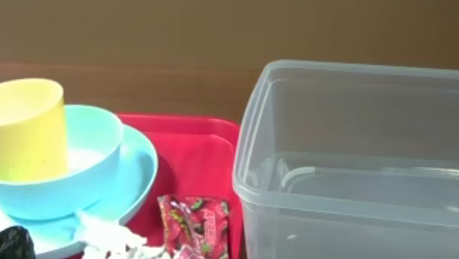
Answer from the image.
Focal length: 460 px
[request] Judged from the camera's view, is the sentence 'the yellow cup is not on the gripper's left' false or true?
[reply] false
[request] Hand placement for shoving the yellow cup toward the gripper: right or left side of it, from the camera's view?
[reply] left
